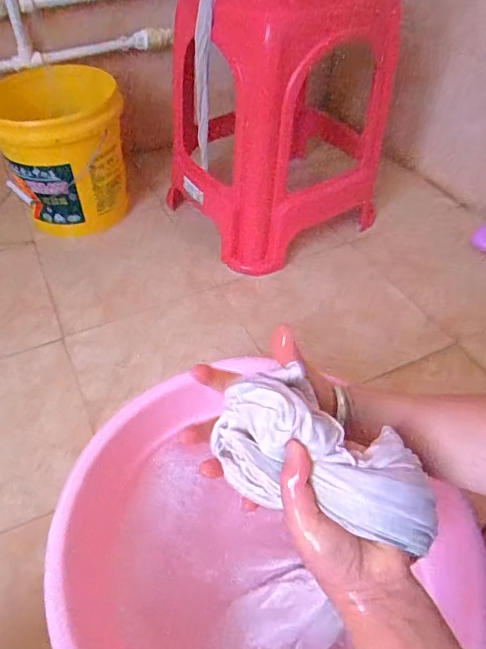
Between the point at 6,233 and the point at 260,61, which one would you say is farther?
the point at 6,233

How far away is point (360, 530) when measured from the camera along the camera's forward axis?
0.977ft

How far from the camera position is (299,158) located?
1.220 m

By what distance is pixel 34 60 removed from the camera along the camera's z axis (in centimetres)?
94.3

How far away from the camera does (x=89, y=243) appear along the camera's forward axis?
0.990 m

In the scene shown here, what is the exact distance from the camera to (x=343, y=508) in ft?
0.972

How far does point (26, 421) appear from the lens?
0.676 metres

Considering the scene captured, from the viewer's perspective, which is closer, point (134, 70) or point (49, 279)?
point (49, 279)

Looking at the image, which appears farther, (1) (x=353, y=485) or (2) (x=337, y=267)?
(2) (x=337, y=267)

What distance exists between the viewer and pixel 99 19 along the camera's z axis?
99.0cm

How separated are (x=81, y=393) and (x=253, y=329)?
12.46 inches

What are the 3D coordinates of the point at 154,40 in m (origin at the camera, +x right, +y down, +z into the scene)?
(-0.207, -0.652, 1.037)

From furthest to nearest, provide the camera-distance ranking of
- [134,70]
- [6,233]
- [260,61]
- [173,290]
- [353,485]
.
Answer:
[134,70] → [6,233] → [173,290] → [260,61] → [353,485]

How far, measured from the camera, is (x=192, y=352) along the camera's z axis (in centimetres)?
78.8

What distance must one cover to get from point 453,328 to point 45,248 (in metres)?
0.836

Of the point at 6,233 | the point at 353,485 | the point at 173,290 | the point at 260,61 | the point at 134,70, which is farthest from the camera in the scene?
the point at 134,70

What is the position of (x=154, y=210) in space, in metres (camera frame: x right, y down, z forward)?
(-0.217, -0.274, 1.091)

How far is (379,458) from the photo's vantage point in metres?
0.305

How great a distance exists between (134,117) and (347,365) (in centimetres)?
84.9

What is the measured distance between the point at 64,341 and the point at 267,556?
495 millimetres

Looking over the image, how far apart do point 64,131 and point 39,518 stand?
0.656m

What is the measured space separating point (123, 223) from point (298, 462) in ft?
2.798

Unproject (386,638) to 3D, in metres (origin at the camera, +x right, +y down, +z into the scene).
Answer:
(0.080, 0.178, 0.272)
